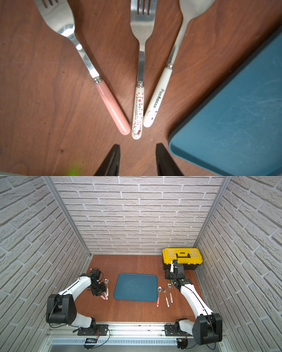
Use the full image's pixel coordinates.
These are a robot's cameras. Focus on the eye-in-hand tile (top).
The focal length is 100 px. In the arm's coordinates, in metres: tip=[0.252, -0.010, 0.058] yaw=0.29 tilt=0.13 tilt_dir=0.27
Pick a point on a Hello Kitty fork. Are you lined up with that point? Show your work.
Hello Kitty fork: pixel (138, 112)
Going straight down, the gripper lands at: (136, 117)
Gap right in the image ≈ 0.003 m
Gap up in the image ≈ 0.005 m
Image right, in the arm's axes = (cos(yaw), sin(yaw)) = (cos(0.29), sin(0.29)) = (0.958, 0.286)
Image up, in the arm's axes = (-sin(yaw), cos(yaw)) = (-0.286, 0.958)
Move = gap right × image right + gap up × image up = 0.003 × (0.958, 0.286) + 0.005 × (-0.286, 0.958) = (0.001, 0.006) m
Goal = tip + move = (0.252, -0.010) + (0.001, 0.006) = (0.253, -0.004) m
Distance to move = √(0.001² + 0.006²) = 0.006 m
Lined up (within 0.02 m)? 0.006 < 0.02, so yes
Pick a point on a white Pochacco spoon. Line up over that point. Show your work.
White Pochacco spoon: pixel (156, 99)
Going straight down, the gripper lands at: (136, 117)
Gap right in the image ≈ 0.025 m
Gap up in the image ≈ 0.024 m
Image right, in the arm's axes = (cos(yaw), sin(yaw)) = (cos(0.29), sin(0.29)) = (0.958, 0.286)
Image up, in the arm's axes = (-sin(yaw), cos(yaw)) = (-0.286, 0.958)
Move = gap right × image right + gap up × image up = 0.025 × (0.958, 0.286) + 0.024 × (-0.286, 0.958) = (0.017, 0.030) m
Goal = tip + move = (0.252, -0.010) + (0.017, 0.030) = (0.269, 0.020) m
Distance to move = √(0.017² + 0.030²) = 0.034 m
Already lined up (within 0.02 m)? 0.034 ≥ 0.02, so no
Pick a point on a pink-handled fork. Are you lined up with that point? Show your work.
Pink-handled fork: pixel (112, 109)
Going straight down, the gripper lands at: (136, 117)
Gap right in the image ≈ -0.029 m
Gap up in the image ≈ 0.013 m
Image right, in the arm's axes = (cos(yaw), sin(yaw)) = (cos(0.29), sin(0.29)) = (0.958, 0.286)
Image up, in the arm's axes = (-sin(yaw), cos(yaw)) = (-0.286, 0.958)
Move = gap right × image right + gap up × image up = -0.029 × (0.958, 0.286) + 0.013 × (-0.286, 0.958) = (-0.032, 0.004) m
Goal = tip + move = (0.252, -0.010) + (-0.032, 0.004) = (0.220, -0.006) m
Distance to move = √((-0.032)² + 0.004²) = 0.032 m
Lined up (within 0.02 m)? 0.032 ≥ 0.02, so no
